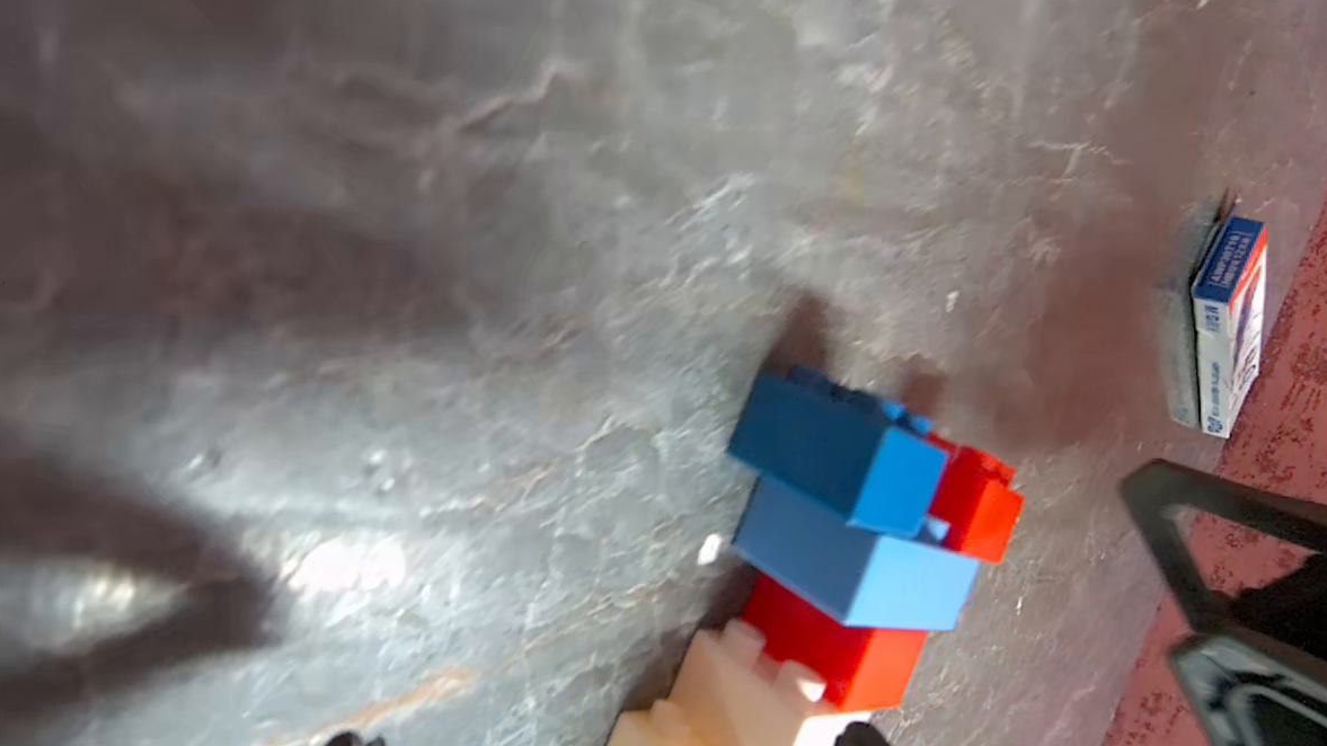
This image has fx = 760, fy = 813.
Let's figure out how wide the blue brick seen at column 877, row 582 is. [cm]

2 cm

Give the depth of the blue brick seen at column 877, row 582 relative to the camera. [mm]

159 mm

